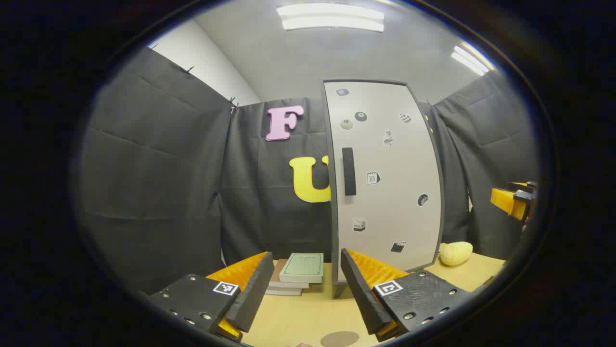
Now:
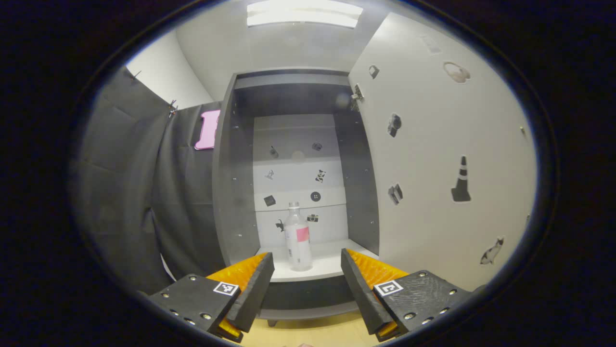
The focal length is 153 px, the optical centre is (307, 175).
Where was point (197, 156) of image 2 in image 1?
[269, 146]
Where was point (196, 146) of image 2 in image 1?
[267, 138]
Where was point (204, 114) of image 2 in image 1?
[270, 111]
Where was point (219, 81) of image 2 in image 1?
[265, 83]
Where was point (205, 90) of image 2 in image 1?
[252, 91]
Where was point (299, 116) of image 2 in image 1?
hidden
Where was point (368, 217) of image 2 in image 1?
hidden
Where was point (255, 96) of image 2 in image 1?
hidden
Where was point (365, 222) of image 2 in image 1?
hidden
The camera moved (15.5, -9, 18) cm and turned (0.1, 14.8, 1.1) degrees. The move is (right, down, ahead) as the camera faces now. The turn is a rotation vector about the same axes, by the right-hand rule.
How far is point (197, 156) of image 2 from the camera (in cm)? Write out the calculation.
Match in image 1: (269, 146)
Lens distortion: too large to triangulate
Depth ≈ 78.4 cm
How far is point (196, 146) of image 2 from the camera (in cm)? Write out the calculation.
Match in image 1: (267, 138)
Lens distortion: too large to triangulate
Depth ≈ 80.1 cm
